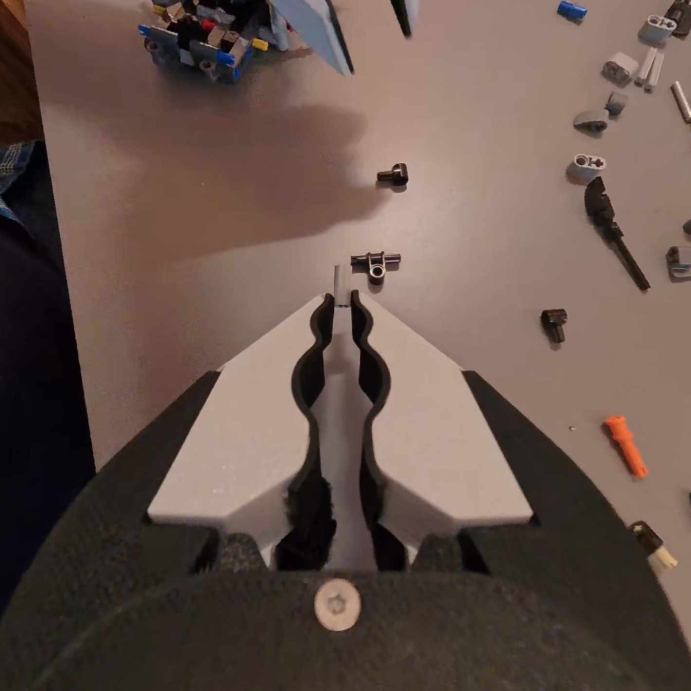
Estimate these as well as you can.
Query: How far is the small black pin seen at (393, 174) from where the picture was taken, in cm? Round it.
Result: 20
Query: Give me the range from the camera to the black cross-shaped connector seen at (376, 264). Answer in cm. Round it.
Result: 18
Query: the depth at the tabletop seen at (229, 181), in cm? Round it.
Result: 20
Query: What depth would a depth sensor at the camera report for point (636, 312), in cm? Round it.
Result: 18
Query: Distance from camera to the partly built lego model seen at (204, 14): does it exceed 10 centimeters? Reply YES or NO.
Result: YES
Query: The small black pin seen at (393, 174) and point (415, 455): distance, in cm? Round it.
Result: 16
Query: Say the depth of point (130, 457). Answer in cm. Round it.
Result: 7
